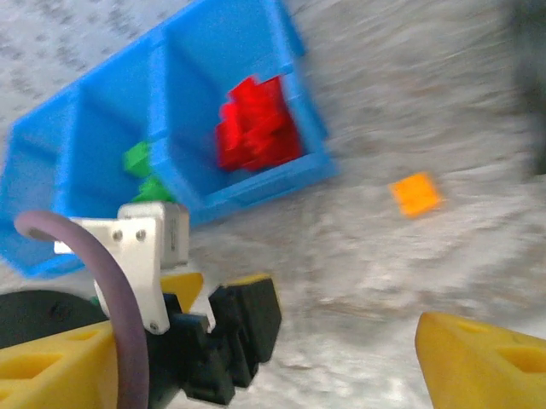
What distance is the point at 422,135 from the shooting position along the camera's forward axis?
0.32m

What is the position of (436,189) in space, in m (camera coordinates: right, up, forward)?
(0.148, 0.014, 0.302)

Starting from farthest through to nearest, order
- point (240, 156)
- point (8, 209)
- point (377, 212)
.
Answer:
point (8, 209) → point (240, 156) → point (377, 212)

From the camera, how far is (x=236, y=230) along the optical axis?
38.8cm

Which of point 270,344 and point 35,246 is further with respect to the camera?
point 35,246

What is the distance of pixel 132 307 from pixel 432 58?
1.215 ft

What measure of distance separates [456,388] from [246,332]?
15.9cm

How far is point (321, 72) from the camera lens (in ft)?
1.32

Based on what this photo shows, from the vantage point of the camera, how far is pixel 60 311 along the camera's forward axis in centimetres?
11.8

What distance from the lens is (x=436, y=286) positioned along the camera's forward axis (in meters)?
0.28

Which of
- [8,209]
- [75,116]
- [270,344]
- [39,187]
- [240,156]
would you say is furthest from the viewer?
[39,187]

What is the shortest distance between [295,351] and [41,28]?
0.55m

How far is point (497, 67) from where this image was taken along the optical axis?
310 millimetres

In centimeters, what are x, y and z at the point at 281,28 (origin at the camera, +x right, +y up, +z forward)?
(0.7, 15.9, 29.8)

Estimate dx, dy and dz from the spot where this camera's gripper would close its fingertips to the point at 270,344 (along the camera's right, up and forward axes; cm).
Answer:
(-0.3, -6.2, 13.8)

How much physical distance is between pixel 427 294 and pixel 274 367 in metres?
0.16

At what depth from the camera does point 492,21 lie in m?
0.33

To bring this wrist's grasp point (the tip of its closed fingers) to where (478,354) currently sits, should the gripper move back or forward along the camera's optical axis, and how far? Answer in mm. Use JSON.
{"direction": "back", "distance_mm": 26}

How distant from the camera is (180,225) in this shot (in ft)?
0.72

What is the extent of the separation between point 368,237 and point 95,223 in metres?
0.23

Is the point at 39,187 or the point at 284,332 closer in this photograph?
the point at 284,332

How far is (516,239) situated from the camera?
0.26 m

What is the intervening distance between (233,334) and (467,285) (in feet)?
0.63

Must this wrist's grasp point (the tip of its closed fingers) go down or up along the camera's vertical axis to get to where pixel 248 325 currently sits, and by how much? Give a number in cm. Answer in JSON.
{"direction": "down", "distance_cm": 4.2}

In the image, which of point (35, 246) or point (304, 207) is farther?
point (35, 246)

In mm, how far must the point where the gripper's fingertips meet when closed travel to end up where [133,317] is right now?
39

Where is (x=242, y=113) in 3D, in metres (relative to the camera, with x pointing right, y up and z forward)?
(-0.034, 0.098, 0.358)
